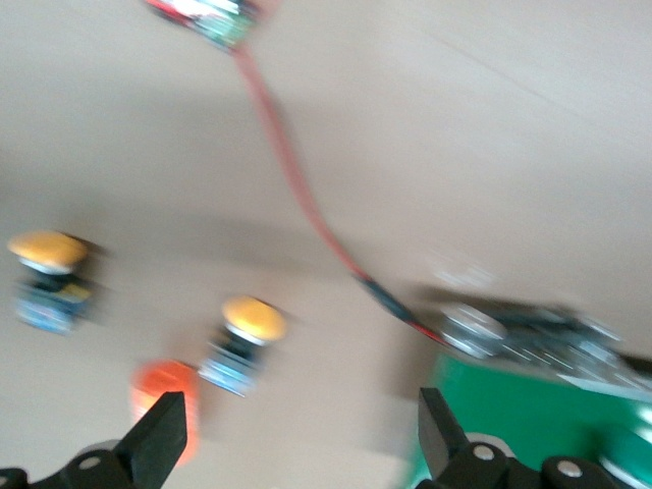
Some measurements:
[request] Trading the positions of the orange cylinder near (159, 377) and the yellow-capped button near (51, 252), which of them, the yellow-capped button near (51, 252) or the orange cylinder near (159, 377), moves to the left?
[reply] The orange cylinder.
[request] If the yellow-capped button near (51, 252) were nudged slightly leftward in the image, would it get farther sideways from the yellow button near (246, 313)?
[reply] Yes.
